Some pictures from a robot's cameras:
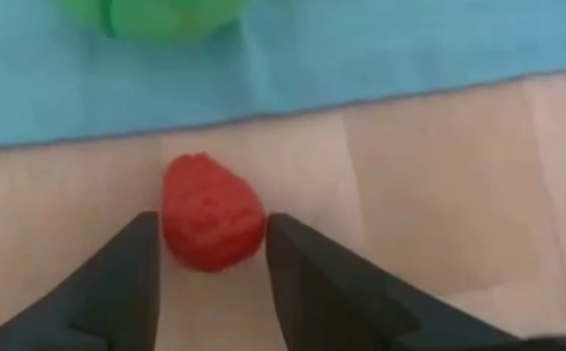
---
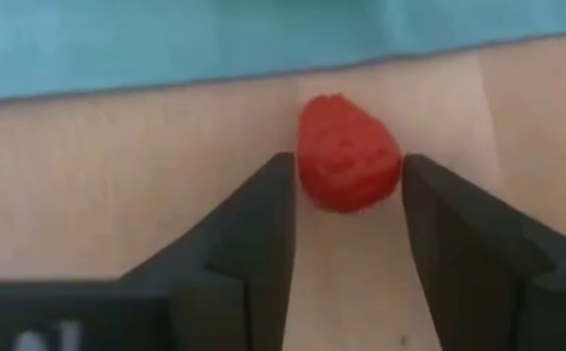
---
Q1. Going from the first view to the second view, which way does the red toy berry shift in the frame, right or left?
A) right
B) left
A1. A) right

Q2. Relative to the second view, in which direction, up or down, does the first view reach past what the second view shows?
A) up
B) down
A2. A) up

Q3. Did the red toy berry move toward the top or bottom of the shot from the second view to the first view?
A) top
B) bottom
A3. B) bottom

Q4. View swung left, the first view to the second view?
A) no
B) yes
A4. B) yes

